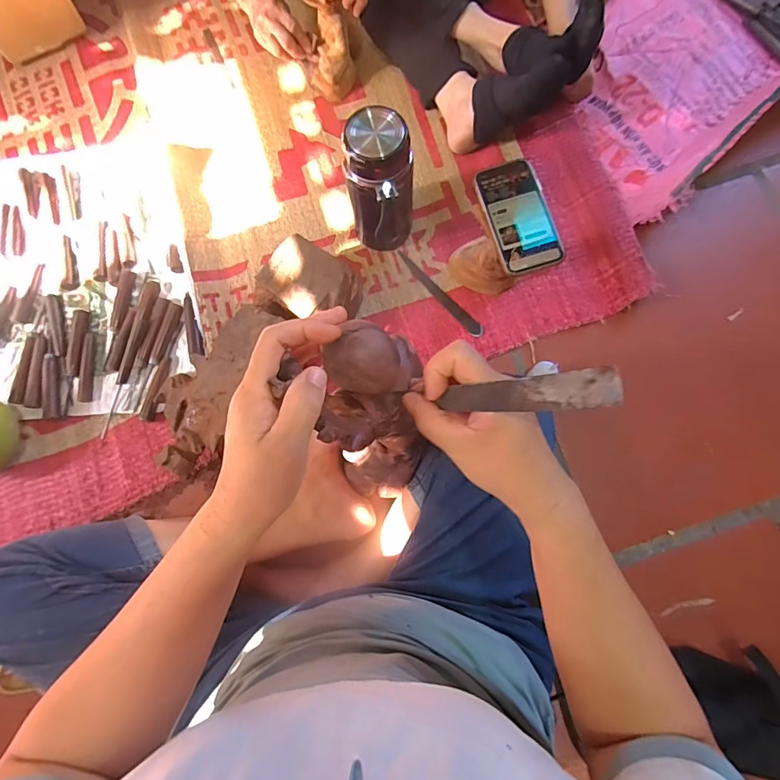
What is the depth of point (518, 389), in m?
0.267
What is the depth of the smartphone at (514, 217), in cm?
56.4
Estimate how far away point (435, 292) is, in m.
0.738
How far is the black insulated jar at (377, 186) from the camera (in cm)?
65.3
